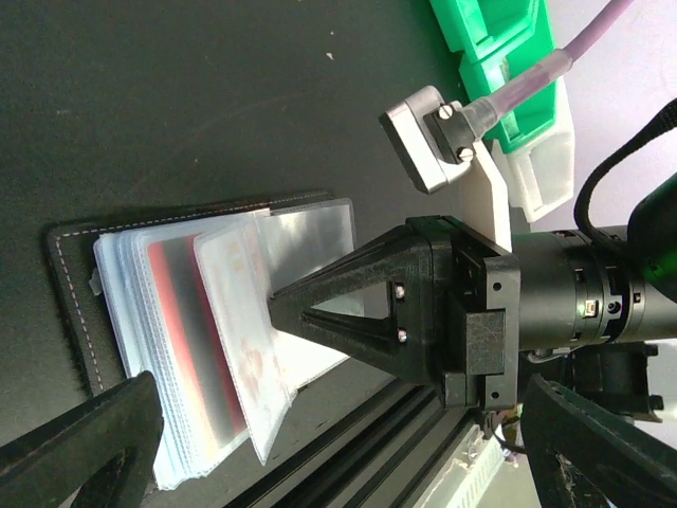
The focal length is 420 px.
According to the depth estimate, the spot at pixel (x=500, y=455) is 46 cm from the camera.
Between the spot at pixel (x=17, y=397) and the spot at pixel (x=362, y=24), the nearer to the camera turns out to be the spot at pixel (x=17, y=397).
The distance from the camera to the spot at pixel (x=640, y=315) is 17 cm.
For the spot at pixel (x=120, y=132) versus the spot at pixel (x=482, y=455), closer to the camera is the spot at pixel (x=120, y=132).
